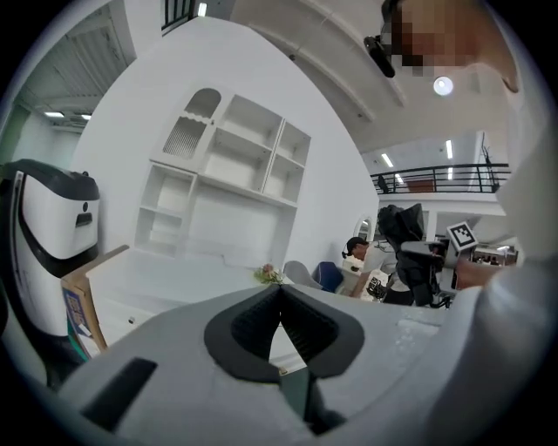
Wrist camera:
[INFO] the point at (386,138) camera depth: 401 centimeters
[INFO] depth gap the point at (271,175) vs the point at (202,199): 23 centimeters
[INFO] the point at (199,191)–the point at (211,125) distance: 46 centimeters
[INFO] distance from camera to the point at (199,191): 87 centimeters
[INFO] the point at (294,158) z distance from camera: 117 centimeters
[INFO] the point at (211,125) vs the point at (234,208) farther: the point at (234,208)
